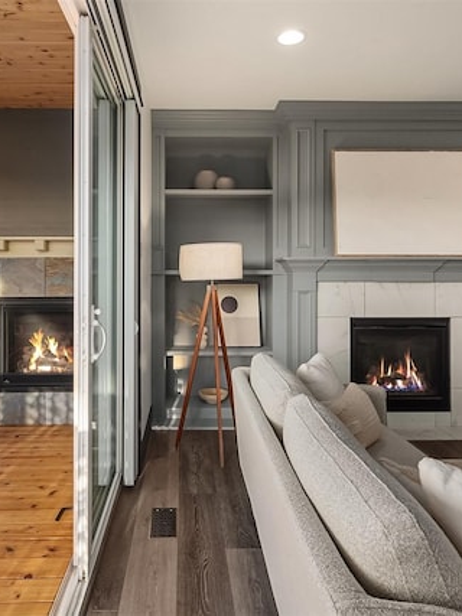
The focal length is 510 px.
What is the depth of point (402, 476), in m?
1.728
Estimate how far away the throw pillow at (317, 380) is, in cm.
244.5
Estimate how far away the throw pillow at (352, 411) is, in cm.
239.8
